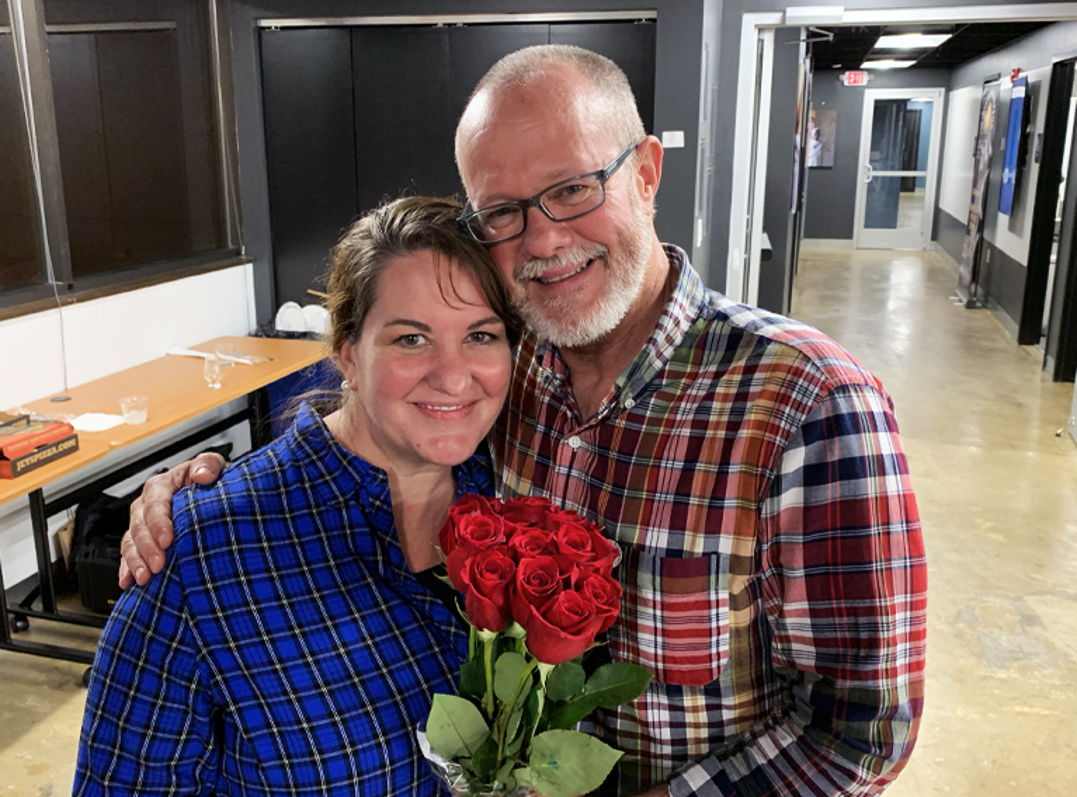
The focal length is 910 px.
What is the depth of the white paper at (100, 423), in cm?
350.4
